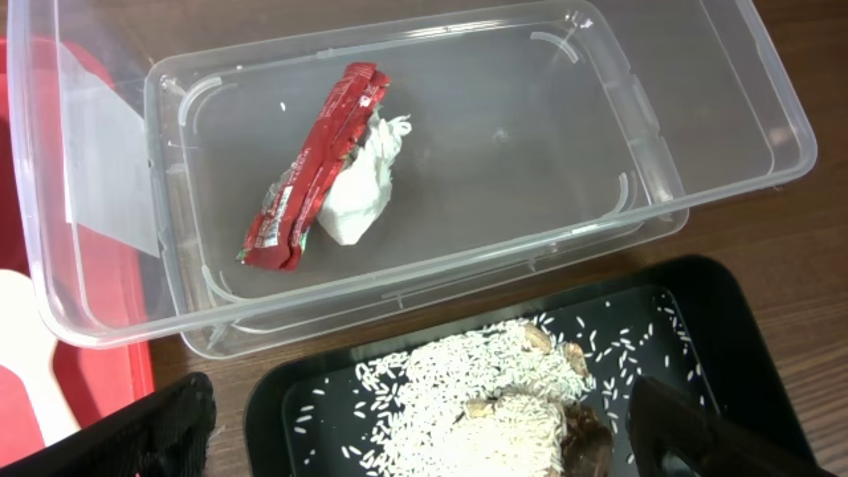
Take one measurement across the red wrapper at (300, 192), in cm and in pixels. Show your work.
Actual size ~ 12.9 cm
Edge pixels: (262, 267), (366, 64)
Size in pixels = sqrt((366 - 262)**2 + (267 - 64)**2) = 228 px
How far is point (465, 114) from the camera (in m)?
0.286
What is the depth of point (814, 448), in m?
0.255
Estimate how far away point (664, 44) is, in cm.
25.5
